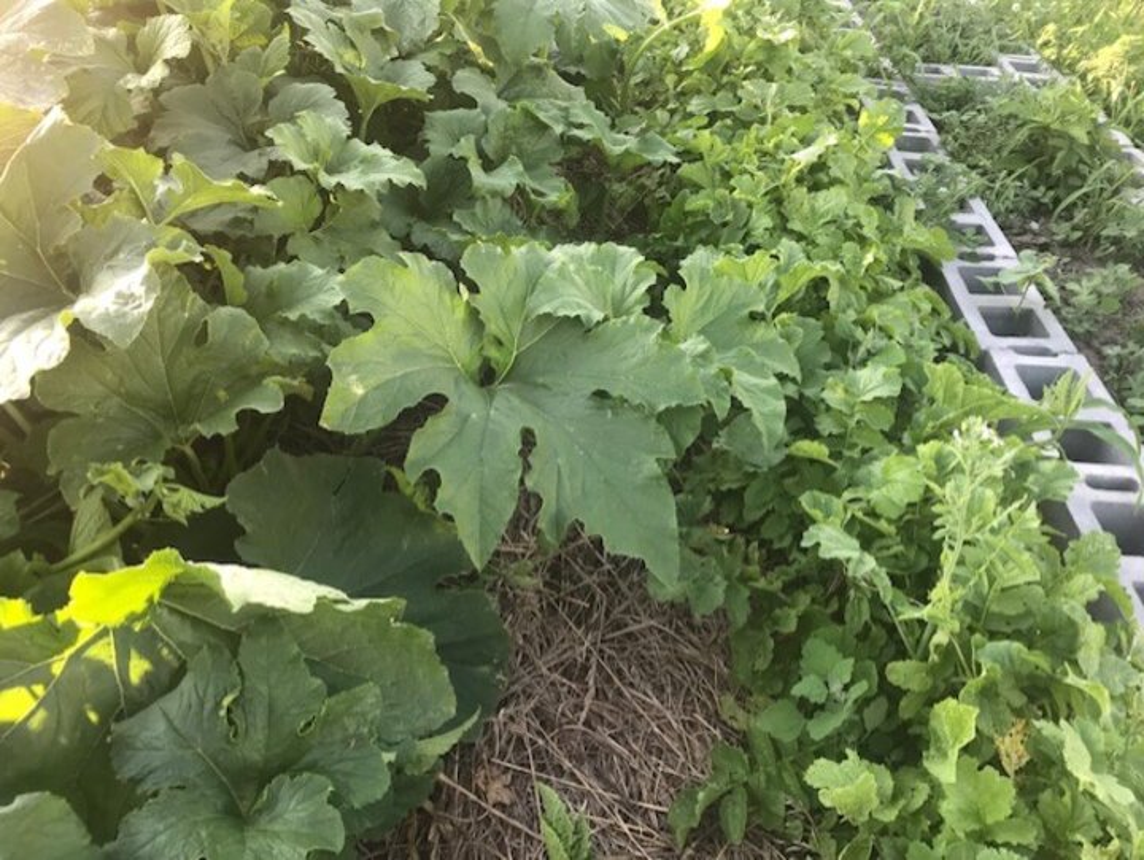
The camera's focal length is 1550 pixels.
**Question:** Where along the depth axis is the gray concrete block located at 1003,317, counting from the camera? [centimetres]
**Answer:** 274.7 centimetres.

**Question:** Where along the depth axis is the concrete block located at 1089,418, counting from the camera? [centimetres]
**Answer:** 250.4 centimetres.

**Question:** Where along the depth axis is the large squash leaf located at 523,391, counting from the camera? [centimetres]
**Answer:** 190.5 centimetres.

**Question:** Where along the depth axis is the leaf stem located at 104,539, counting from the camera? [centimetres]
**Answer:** 179.4 centimetres.

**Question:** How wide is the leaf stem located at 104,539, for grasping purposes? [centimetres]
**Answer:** 1.7 centimetres.

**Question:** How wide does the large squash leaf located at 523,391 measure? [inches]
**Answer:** 14.7 inches.

